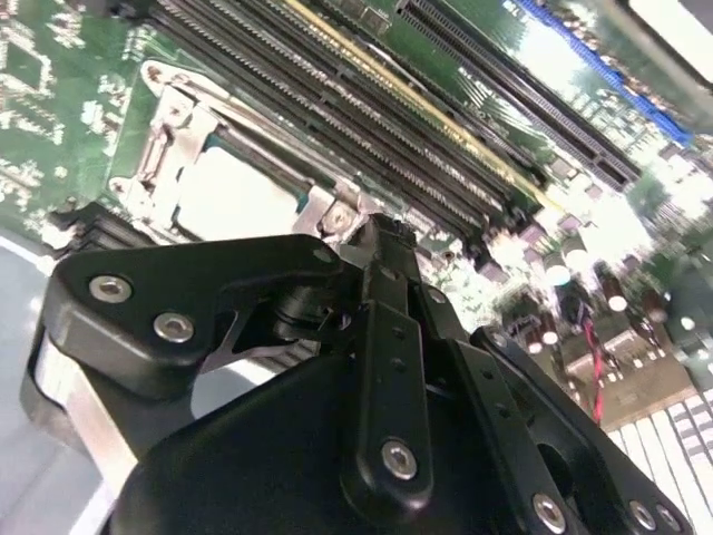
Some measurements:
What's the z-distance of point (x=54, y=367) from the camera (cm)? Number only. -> 7.0
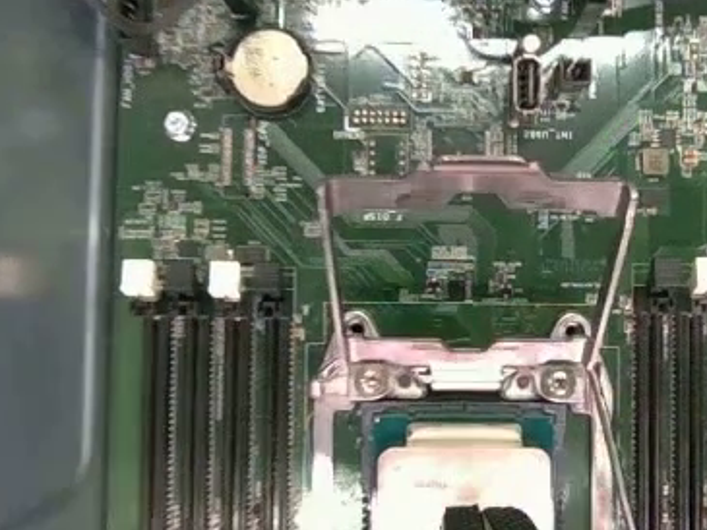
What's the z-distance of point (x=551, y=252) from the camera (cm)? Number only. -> 19.4
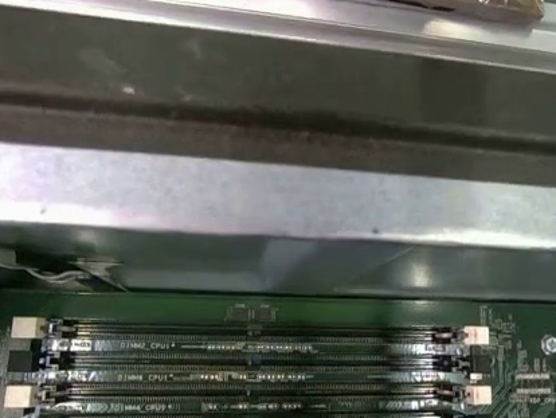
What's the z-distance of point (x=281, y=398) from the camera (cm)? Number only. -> 18.4
